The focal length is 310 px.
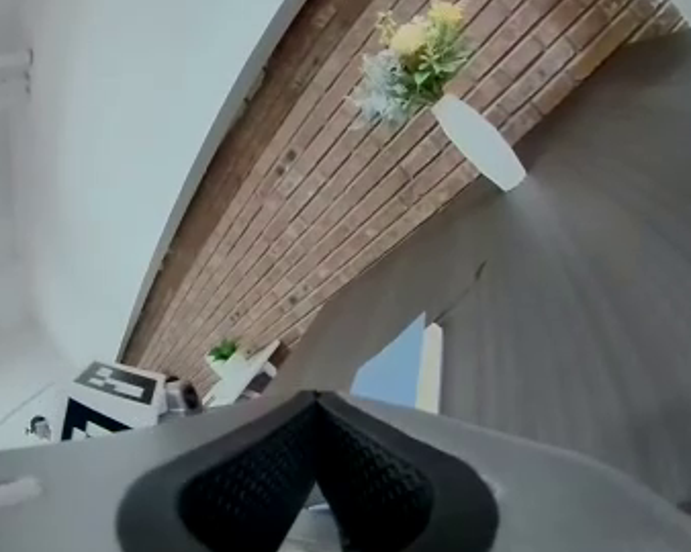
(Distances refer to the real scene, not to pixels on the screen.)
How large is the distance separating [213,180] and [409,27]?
875mm

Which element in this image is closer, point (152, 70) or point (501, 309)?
point (501, 309)

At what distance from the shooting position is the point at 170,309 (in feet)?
5.192

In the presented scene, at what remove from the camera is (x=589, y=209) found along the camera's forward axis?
301 mm

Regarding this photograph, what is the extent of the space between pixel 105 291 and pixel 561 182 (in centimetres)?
211.1

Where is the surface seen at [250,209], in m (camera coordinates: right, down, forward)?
(-0.342, -0.239, 1.063)

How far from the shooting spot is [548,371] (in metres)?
0.216

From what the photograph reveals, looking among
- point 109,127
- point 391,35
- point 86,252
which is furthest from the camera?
point 86,252

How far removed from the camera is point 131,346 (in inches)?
81.87

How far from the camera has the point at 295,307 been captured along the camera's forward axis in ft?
4.029

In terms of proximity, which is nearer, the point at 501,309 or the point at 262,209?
the point at 501,309

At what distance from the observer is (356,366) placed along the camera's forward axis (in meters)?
0.508

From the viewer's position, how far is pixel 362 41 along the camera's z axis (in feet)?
2.229

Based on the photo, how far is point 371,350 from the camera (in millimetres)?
515

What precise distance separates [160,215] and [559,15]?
140.4cm

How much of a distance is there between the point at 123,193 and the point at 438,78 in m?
1.263

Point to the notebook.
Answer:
[393,362]

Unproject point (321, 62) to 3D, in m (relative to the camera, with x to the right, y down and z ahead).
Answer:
(-0.055, -0.586, 0.736)
